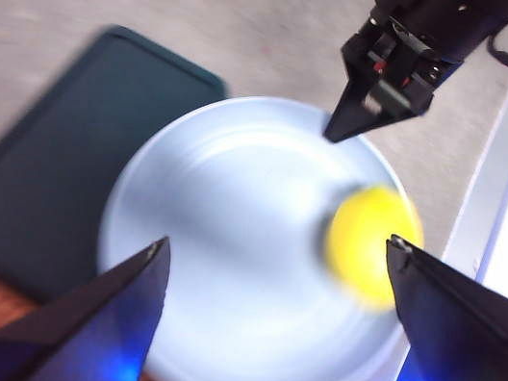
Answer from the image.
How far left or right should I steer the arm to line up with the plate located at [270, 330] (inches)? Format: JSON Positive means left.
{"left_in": 0.2}
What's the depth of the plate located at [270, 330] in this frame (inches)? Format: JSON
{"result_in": 11.8}
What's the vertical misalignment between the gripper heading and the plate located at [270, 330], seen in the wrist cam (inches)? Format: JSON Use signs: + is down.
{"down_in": 5.6}
